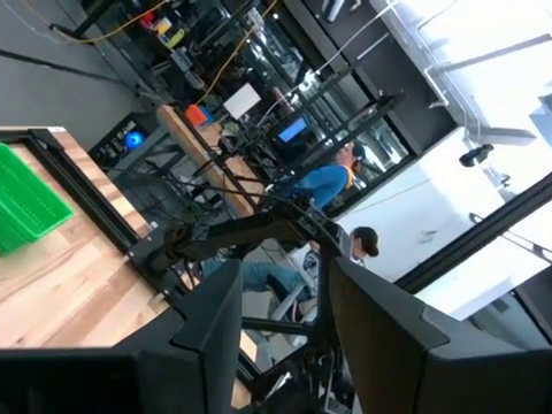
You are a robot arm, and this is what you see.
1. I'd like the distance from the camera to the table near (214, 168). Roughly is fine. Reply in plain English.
That's 7 feet.
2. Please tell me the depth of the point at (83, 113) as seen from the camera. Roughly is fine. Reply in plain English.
Maybe 10 feet.
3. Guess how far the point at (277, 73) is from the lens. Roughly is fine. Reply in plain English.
Close to 13 feet.
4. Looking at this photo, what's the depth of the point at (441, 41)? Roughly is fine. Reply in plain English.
Depth: 13 feet.
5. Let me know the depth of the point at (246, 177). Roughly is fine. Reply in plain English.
It's roughly 7 feet from the lens.
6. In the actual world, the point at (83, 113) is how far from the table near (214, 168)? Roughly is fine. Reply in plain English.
About 6 feet.
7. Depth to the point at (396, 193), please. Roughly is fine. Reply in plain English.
I'd estimate 14 feet.
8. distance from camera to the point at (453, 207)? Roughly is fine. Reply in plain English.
14 feet, roughly.
